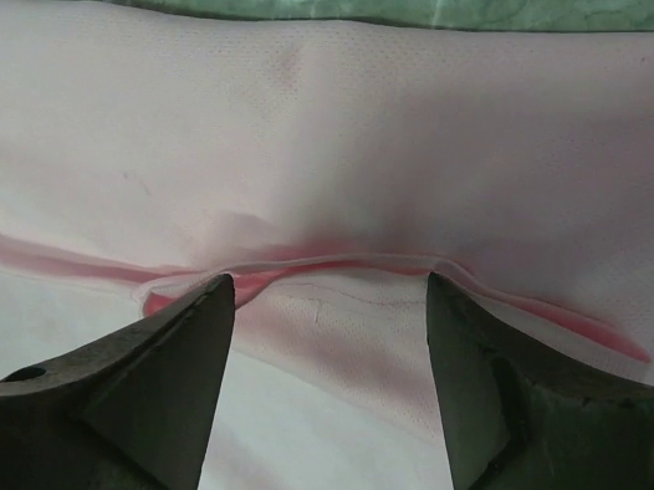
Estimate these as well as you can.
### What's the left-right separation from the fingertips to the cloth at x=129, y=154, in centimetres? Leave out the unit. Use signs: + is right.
-7.3

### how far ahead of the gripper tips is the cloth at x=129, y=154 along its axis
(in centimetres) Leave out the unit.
5.0

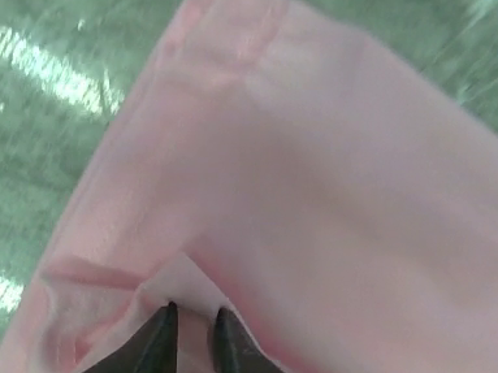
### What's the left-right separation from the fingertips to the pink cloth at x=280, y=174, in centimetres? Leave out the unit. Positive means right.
+2.6

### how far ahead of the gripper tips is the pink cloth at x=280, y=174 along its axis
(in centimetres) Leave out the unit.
4.4

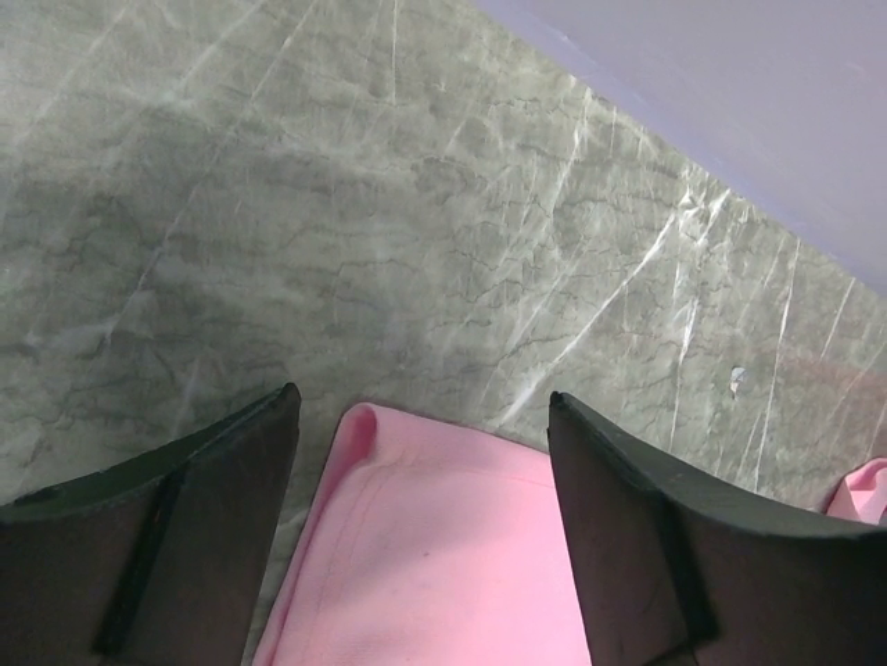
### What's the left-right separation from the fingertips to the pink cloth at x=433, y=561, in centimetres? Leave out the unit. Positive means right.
+0.3

